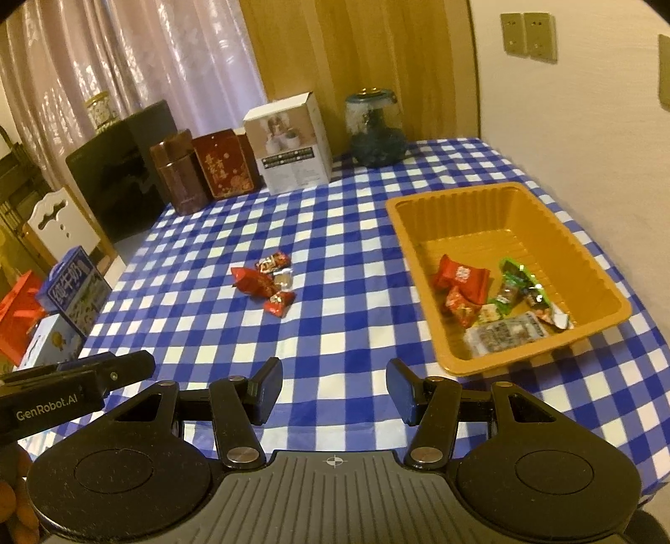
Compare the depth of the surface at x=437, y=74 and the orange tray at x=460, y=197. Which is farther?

The farther one is the surface at x=437, y=74.

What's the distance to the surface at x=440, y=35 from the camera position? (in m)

It's 0.507 m away.

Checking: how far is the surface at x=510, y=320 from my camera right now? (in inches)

That's 11.2 in.

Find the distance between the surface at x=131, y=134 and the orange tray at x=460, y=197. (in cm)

The distance is about 87.1 cm.

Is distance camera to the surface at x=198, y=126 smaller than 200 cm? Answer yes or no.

Yes.

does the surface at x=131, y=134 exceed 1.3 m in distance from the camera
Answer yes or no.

No.

